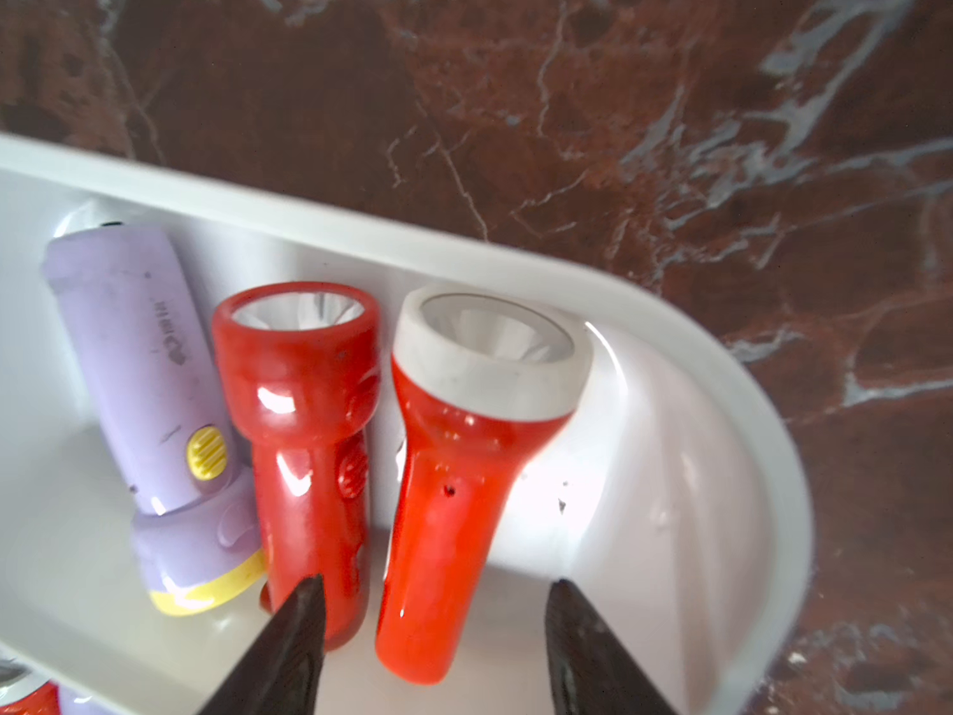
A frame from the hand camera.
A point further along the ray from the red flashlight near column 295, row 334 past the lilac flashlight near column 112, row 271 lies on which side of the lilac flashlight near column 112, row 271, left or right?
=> Left
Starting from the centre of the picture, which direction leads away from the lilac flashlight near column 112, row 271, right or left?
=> Right
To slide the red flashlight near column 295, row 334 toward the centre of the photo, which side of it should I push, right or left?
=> Left
